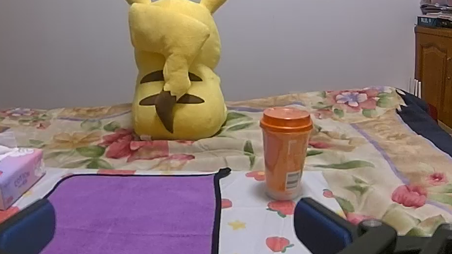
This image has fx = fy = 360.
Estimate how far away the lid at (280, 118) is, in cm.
54.7
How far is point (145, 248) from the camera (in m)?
0.446
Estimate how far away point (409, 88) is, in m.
1.791
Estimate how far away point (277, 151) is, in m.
0.533
